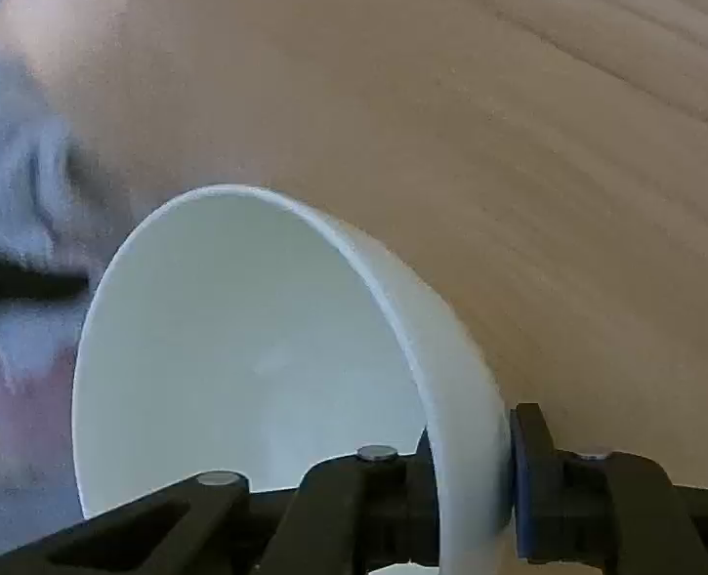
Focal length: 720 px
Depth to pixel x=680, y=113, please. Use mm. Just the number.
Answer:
131
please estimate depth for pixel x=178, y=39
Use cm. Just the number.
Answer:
27.7
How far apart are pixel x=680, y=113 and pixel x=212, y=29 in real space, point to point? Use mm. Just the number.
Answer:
185
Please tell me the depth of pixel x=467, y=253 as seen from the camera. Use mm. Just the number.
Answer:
169
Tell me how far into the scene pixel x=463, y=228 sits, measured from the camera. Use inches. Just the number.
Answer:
6.7
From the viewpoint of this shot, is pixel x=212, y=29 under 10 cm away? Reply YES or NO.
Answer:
NO
